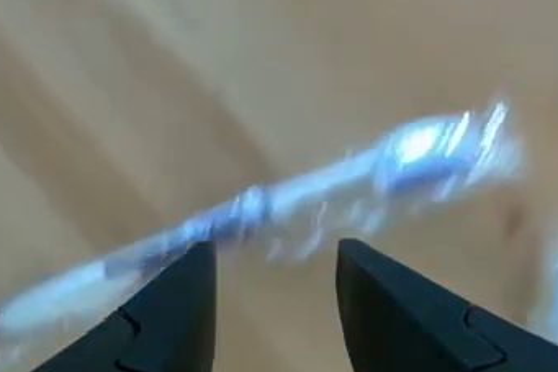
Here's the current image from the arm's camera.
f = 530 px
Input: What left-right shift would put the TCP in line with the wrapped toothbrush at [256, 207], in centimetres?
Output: left by 0.4 centimetres
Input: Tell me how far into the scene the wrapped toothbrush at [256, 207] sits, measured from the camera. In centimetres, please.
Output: 18.6 centimetres
